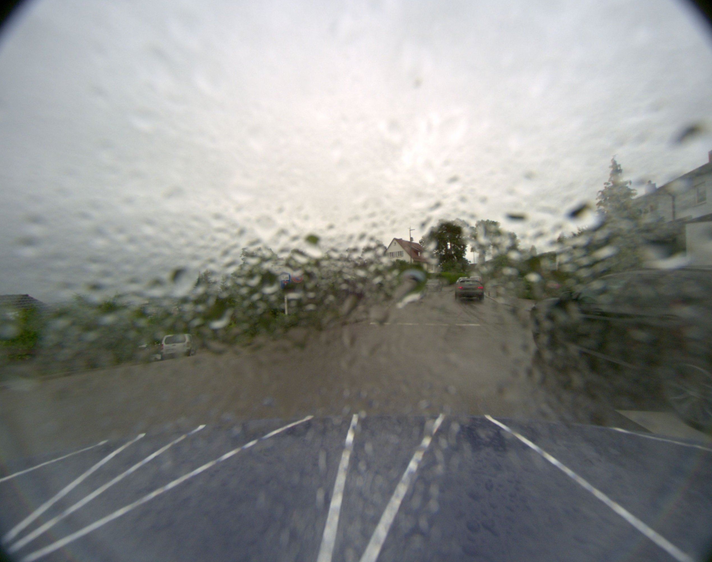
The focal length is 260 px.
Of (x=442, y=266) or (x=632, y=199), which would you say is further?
(x=442, y=266)

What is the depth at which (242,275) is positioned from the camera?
77.0 m

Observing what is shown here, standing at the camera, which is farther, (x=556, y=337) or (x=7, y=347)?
(x=7, y=347)

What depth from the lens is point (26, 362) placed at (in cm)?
891

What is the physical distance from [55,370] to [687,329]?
1773cm

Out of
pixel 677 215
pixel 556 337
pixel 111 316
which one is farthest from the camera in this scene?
pixel 677 215

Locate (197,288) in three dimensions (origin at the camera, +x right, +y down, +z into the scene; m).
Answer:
(-36.96, 1.70, 59.77)

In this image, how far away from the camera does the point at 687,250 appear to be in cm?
1240

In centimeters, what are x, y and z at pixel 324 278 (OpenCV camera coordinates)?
(-129, -9, 1036)

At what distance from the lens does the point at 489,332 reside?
7.97 m

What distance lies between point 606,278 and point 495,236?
71175mm

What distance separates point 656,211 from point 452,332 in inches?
918

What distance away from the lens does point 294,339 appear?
890 centimetres

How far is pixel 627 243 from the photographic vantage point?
1660cm

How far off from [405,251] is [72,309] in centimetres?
4747

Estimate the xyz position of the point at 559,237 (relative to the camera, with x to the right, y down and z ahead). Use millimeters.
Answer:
(58435, -12479, 73858)

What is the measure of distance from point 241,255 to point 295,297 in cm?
7754

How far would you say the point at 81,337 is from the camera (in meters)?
13.0

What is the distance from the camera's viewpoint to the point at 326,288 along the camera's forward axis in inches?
404

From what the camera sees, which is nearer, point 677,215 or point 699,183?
point 699,183

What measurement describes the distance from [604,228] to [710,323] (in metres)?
19.9

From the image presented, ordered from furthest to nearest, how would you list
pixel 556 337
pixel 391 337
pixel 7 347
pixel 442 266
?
pixel 442 266 > pixel 7 347 > pixel 391 337 > pixel 556 337

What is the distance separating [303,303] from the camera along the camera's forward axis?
1096 centimetres
